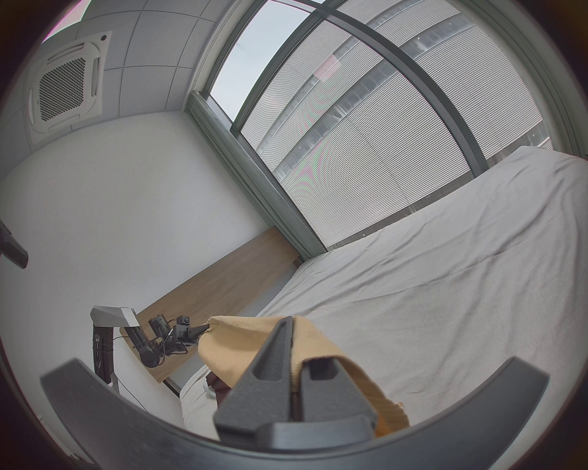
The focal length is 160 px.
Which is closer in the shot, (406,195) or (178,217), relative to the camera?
(406,195)

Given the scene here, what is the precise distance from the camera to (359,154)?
1035 mm

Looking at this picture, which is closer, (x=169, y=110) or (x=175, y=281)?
(x=175, y=281)

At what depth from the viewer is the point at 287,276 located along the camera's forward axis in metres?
1.423

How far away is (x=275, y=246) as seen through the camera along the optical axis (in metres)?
1.476

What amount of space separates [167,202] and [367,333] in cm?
155.4

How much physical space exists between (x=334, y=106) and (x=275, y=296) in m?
1.560

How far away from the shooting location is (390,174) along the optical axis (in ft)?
3.192

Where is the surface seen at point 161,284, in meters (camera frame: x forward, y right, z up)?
(0.856, -0.897, -0.333)

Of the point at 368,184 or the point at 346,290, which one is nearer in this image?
the point at 346,290

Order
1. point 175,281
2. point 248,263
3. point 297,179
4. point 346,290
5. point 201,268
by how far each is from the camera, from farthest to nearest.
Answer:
point 297,179, point 248,263, point 201,268, point 175,281, point 346,290

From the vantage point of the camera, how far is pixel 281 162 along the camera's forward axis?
1.427 meters

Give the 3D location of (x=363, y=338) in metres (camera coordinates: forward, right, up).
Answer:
(0.369, 0.193, -0.285)

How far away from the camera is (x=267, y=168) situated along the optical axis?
154.7 centimetres

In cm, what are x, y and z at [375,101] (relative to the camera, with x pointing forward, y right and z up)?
(80.6, 56.2, 91.4)

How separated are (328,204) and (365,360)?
119.1cm

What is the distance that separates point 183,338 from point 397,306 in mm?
614

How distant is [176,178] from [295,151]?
112.1 cm

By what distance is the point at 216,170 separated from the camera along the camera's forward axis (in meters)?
1.520

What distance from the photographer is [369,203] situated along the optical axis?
1141mm

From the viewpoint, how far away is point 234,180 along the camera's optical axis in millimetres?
1602

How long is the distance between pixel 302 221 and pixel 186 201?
1.054 meters

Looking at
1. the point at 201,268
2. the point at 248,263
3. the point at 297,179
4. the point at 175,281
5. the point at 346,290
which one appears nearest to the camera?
the point at 346,290
